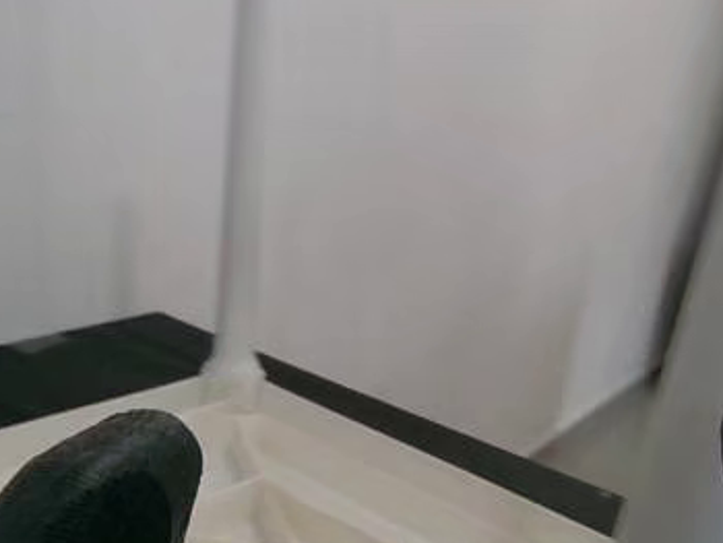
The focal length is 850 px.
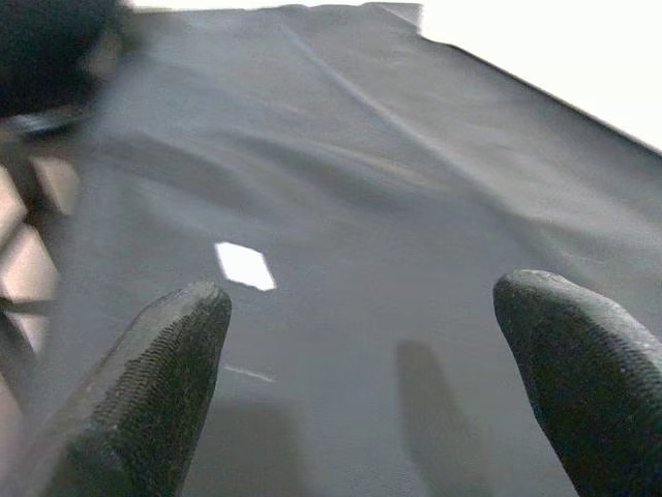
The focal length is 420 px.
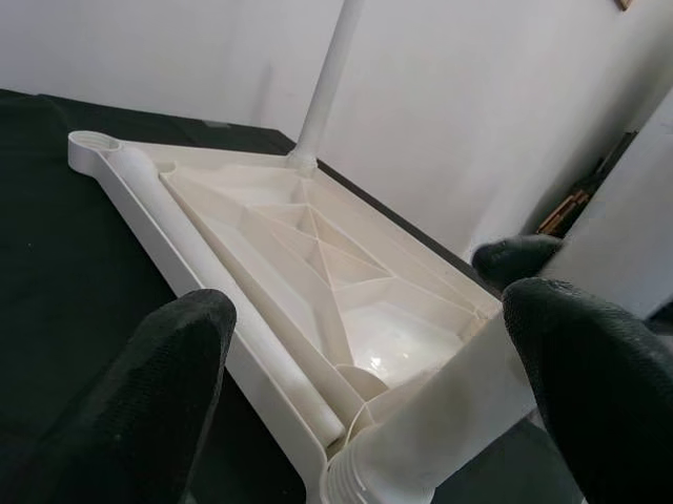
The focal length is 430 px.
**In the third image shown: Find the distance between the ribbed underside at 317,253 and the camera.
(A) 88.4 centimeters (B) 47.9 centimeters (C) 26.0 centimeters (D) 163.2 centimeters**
B

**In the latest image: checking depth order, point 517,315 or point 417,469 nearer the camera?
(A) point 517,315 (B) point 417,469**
A

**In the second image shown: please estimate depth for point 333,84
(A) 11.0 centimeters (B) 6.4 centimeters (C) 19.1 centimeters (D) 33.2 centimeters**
D

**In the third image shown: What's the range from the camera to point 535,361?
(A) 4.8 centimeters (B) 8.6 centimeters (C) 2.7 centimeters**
B

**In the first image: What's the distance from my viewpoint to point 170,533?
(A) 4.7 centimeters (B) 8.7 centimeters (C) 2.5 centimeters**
B

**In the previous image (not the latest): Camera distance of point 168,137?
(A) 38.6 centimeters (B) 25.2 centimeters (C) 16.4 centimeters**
B

